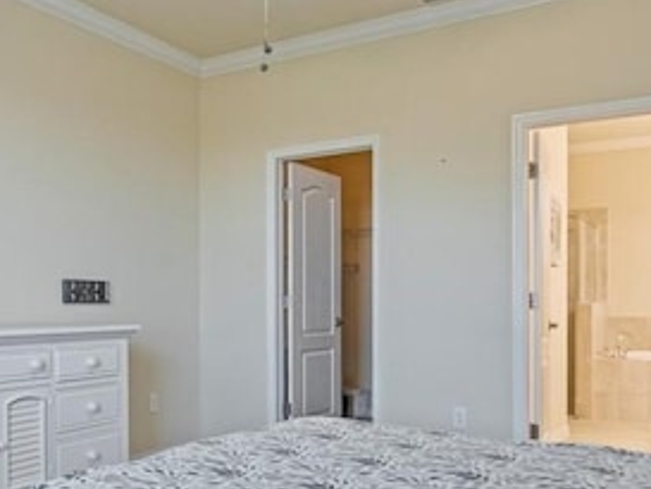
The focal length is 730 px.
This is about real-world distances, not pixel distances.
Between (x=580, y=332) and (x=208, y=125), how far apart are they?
413 cm

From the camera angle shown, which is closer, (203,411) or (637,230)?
(203,411)

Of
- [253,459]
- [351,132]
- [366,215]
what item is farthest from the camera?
[366,215]

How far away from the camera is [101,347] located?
141 inches

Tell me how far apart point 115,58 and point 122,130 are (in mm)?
432

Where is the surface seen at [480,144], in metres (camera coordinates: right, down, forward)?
(0.86, -0.55, 4.28)

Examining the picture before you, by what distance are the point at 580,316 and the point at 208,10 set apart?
4.66 metres

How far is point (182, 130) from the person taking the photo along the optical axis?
5.11 metres

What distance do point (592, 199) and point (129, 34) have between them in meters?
4.80

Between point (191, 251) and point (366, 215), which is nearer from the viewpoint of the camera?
point (191, 251)

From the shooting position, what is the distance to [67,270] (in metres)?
4.09

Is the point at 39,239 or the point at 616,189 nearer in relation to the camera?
the point at 39,239

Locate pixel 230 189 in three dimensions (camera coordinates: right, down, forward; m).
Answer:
(-0.68, -0.37, 5.10)

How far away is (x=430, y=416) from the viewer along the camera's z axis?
4.23 metres

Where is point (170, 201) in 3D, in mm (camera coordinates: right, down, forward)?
(-1071, -282, 4935)

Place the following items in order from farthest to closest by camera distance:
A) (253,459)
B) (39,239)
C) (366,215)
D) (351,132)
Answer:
1. (366,215)
2. (351,132)
3. (39,239)
4. (253,459)

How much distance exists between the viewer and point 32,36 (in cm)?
398

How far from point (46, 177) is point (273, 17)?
1.64m

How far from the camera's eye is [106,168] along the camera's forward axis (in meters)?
4.42

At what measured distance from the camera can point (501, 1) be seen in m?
4.25

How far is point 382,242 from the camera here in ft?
14.7

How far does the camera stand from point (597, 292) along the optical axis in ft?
24.0

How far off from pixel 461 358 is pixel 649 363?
10.3 ft
